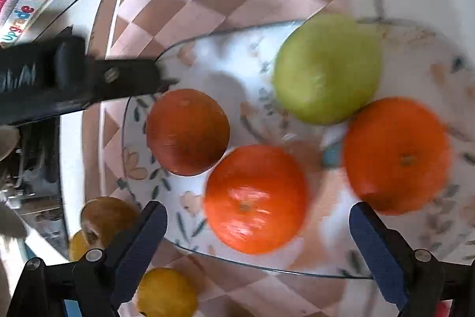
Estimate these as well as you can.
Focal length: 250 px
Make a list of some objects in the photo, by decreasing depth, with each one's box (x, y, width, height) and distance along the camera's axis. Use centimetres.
- yellow lemon: [69, 230, 21, 31], 19.3 cm
- reddish-orange round fruit: [146, 89, 84, 87], 13.1 cm
- reddish-orange round fruit: [203, 145, 106, 109], 12.0 cm
- green lime: [273, 14, 110, 111], 10.4 cm
- reddish-orange round fruit: [343, 97, 109, 117], 9.7 cm

